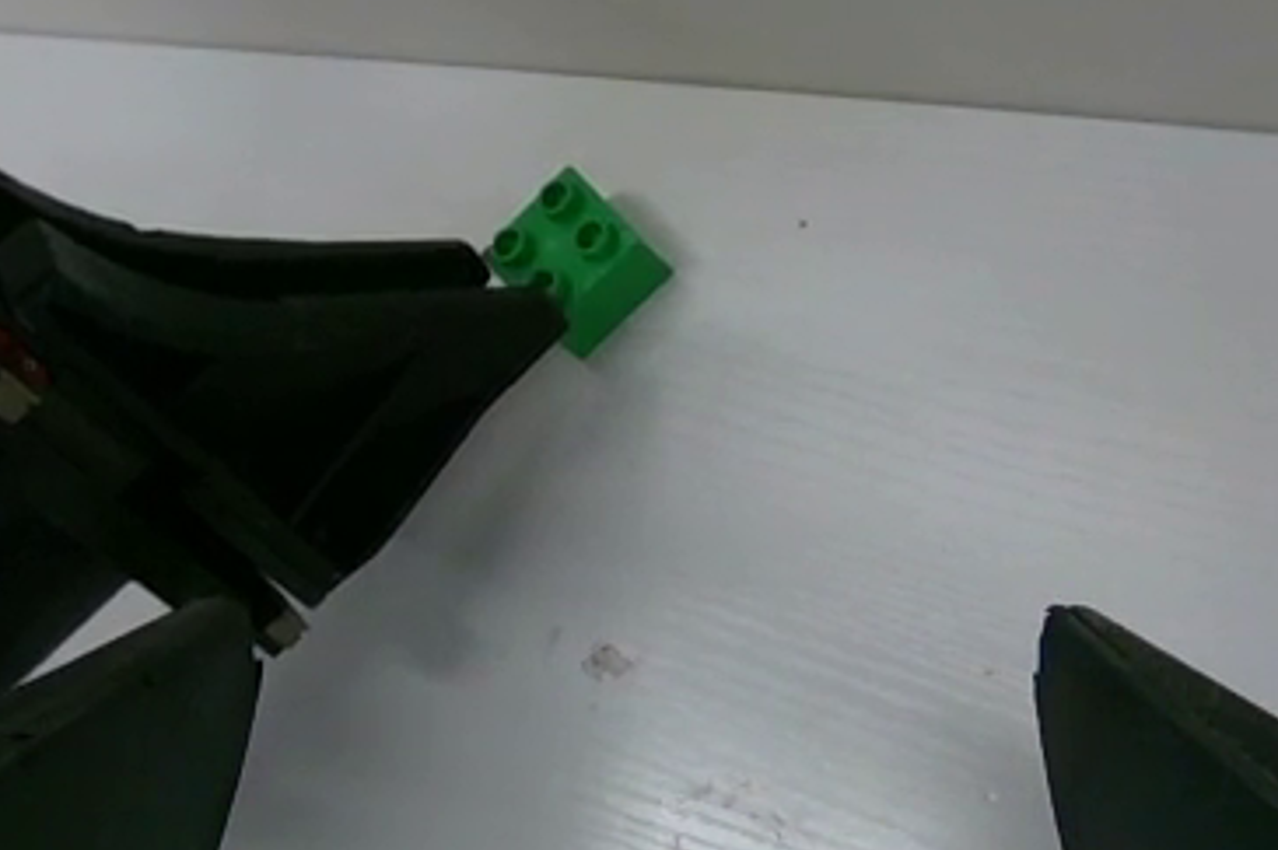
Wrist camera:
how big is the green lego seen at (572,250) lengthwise roughly 3.6 cm
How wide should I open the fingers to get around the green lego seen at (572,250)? roughly 2.5 cm
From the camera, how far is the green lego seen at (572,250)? roughly 32.6 cm
